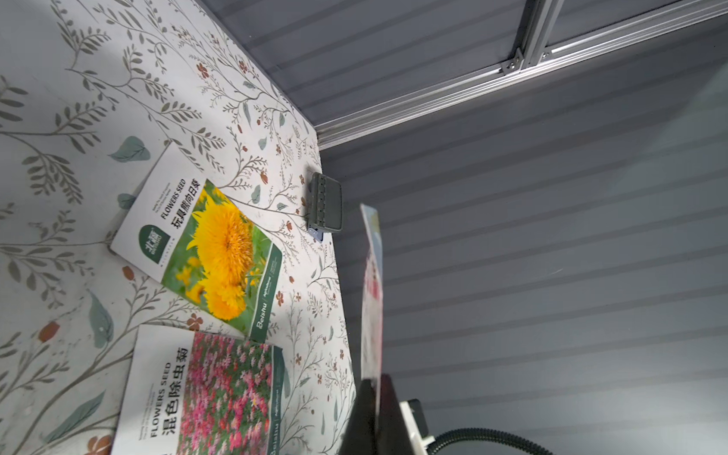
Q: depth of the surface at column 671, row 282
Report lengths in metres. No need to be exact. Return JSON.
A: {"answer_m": 0.47}
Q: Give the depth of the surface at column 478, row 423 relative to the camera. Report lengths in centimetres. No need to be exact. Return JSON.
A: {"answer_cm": 52}
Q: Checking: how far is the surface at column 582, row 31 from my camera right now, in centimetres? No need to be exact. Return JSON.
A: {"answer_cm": 54}
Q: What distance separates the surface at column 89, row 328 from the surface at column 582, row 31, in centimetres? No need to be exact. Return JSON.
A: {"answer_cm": 79}
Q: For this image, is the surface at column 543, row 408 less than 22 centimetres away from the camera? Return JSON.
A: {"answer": false}
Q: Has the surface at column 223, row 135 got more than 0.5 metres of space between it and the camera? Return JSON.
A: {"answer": false}
